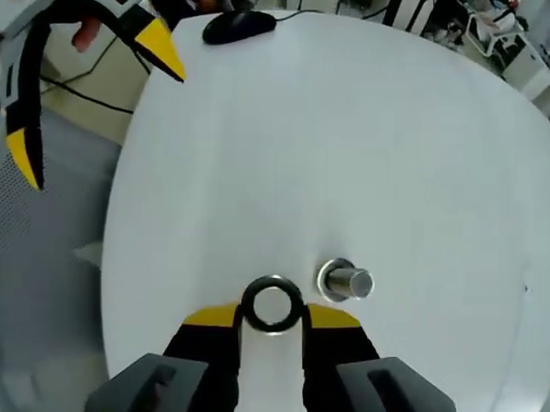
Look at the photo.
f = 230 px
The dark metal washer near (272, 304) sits 0.18 metres from the camera.
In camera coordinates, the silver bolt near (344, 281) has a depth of 0.13 metres.
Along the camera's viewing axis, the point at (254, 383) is 0.16 metres out.
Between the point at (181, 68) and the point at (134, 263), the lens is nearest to the point at (181, 68).
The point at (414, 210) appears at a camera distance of 0.20 metres.
